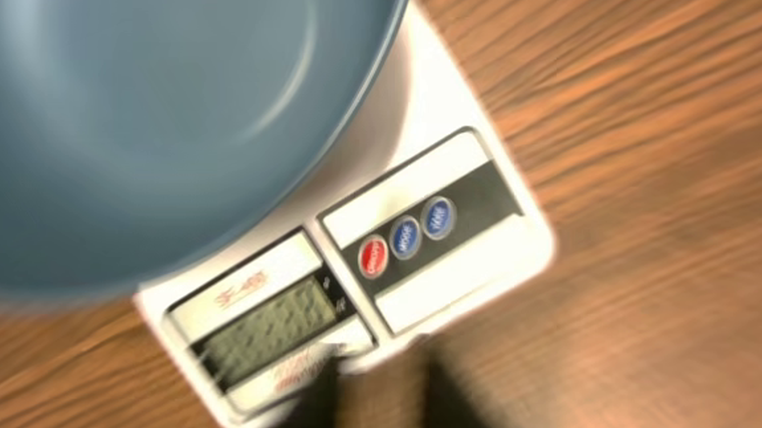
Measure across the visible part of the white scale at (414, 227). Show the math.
Actual span ≈ 15.4 cm
Edge pixels: (153, 330), (492, 126)
Span in the image = √((492 − 153)² + (330 − 126)²) = 396 px
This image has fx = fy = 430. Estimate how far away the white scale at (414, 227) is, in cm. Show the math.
Depth = focal length × actual span / span in the image = 430 × 15.4 / 396 = 16.7 cm
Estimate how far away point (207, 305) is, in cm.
16.8
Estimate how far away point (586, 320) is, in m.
0.177
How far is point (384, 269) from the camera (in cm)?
16.5
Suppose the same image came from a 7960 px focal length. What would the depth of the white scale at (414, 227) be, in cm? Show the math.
Depth = focal length × actual span / span in the image = 7960 × 15.4 / 396 = 309.6 cm
